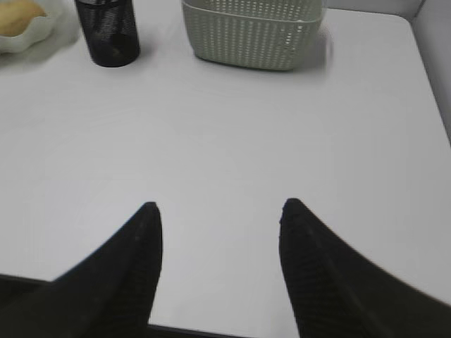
Q: Check: the basket at [250, 32] lies to the left of the end effector?
[a] No
[b] Yes
A: [a] No
Q: Would the hand remain short of the basket at [250, 32] following a 30 cm forward move along its axis?
[a] No
[b] Yes
A: [b] Yes
Q: Please report the up or down distance, in the wrist camera image, between the gripper's pointing line and the basket at [250, 32].
[a] 3 cm up
[b] 3 cm down
A: [a] 3 cm up
